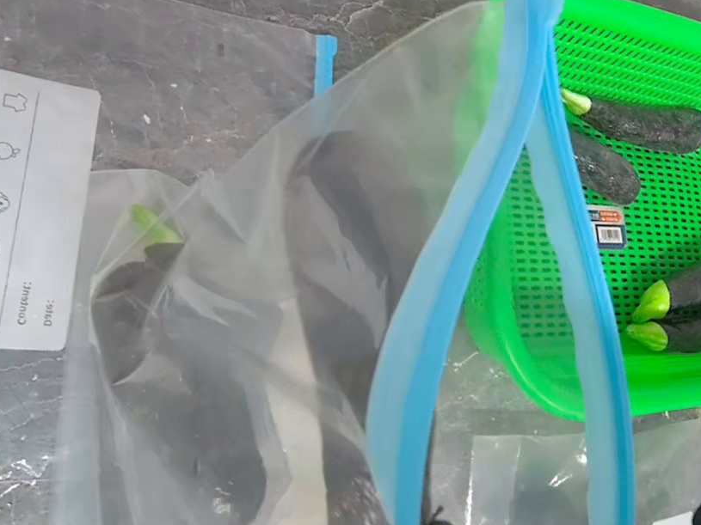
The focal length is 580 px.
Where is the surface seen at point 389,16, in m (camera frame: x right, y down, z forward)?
(0.032, -0.175, 0.431)

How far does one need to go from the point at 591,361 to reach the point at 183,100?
0.321 metres

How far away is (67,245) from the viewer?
1.103 ft

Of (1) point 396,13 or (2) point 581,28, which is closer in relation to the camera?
(2) point 581,28

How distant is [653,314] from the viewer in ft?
1.449

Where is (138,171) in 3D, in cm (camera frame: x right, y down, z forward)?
(-12.1, -5.1, 35.4)

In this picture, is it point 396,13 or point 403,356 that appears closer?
point 403,356

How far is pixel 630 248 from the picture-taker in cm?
47.5

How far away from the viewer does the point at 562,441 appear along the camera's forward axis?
0.416 meters

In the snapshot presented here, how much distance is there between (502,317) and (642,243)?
0.244m

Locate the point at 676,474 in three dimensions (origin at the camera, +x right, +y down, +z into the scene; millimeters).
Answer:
(271, 164, 453)

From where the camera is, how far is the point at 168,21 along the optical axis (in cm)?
37.5

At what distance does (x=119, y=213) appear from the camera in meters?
0.347

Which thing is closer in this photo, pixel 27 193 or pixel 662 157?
pixel 27 193

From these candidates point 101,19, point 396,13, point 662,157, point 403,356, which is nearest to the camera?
point 403,356

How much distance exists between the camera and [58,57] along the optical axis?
0.350 m

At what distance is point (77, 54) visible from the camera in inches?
13.94

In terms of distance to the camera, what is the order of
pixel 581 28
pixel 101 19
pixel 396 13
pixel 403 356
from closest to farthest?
pixel 403 356
pixel 101 19
pixel 581 28
pixel 396 13

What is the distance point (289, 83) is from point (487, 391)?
24.3 centimetres

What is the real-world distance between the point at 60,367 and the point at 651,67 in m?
0.458

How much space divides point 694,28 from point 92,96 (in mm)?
425

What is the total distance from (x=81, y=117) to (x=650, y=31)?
15.18 inches

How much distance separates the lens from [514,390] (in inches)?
16.35
